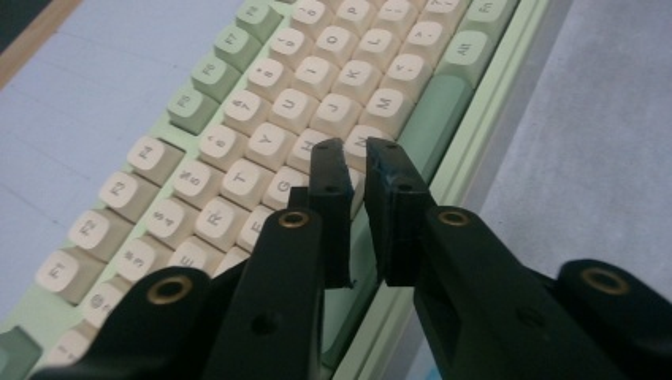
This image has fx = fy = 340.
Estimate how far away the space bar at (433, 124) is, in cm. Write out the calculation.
Physical size ≈ 1.7 cm
Edges: (413, 114), (453, 134)
Size in pixels = sqrt((453 - 413)^2 + (134 - 114)^2) = 45 px
Depth = focal length * physical size / size in pixels = 340 * 1.7 / 45 = 12.8 cm
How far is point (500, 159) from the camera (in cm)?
14.6
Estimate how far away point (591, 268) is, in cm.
6.3
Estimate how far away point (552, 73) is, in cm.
15.5
